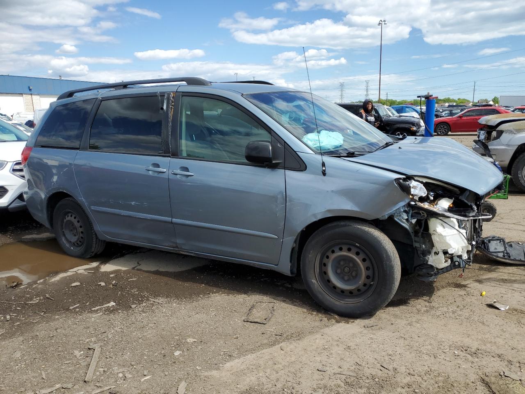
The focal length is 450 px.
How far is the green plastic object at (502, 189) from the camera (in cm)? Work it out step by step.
Edge pixels: (509, 175), (492, 199)
Actual span ≈ 35.3 cm
Span in the image = √((509 − 492)² + (199 − 175)²) = 29 px
Depth = focal length × actual span / span in the image = 450 × 35.3 / 29 = 547.8 cm
